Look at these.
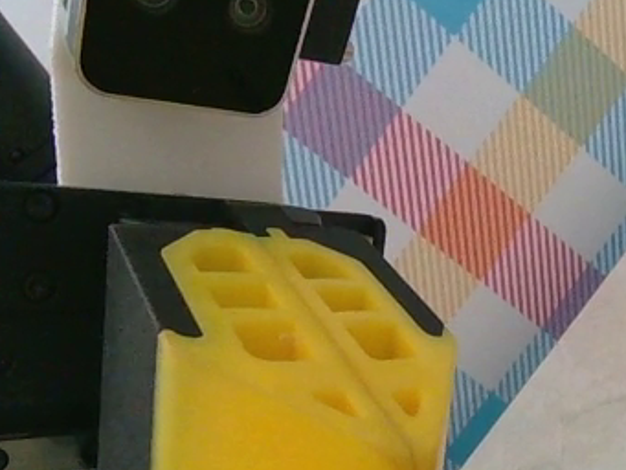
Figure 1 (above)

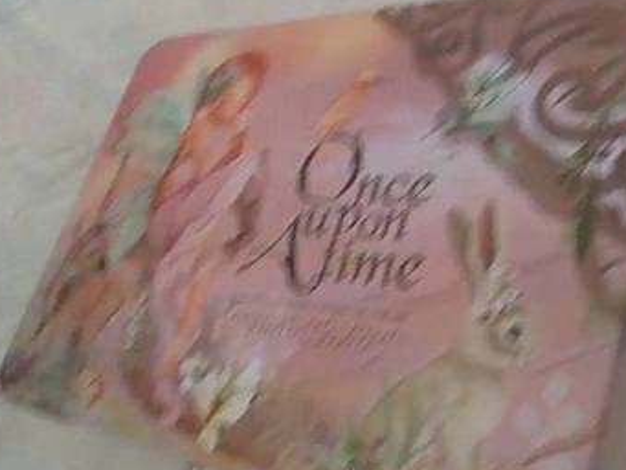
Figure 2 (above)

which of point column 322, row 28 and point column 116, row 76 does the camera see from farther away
point column 116, row 76
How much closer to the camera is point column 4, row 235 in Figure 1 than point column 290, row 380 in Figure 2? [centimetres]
9.1 centimetres
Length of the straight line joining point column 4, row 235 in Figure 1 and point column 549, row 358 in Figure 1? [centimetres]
62.0 centimetres
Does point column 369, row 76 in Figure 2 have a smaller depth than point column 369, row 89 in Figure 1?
yes
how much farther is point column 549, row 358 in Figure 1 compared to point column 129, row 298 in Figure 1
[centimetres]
55.8 centimetres
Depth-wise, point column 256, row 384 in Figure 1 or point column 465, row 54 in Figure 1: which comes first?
point column 256, row 384 in Figure 1
